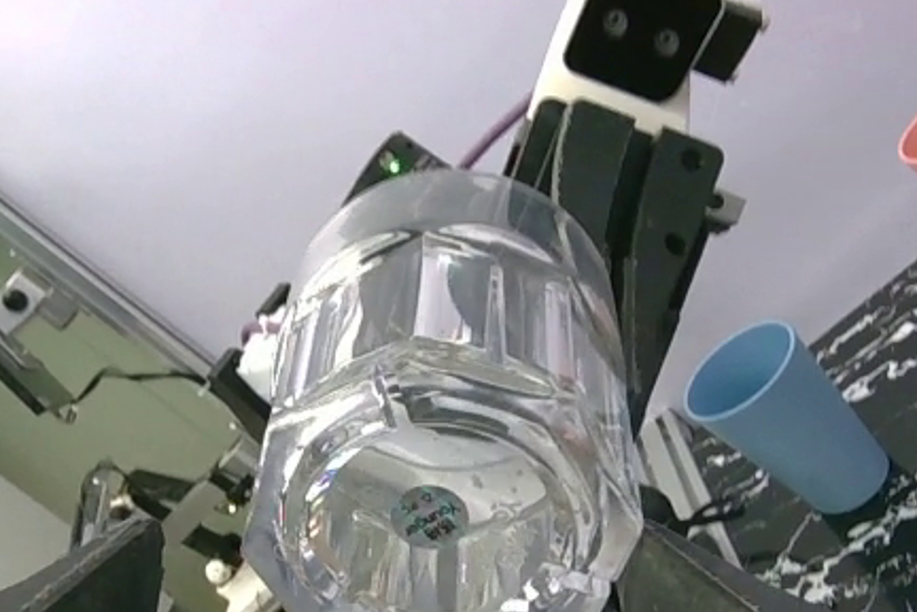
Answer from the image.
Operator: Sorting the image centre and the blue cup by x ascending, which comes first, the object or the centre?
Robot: the centre
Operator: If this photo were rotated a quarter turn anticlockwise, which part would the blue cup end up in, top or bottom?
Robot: top
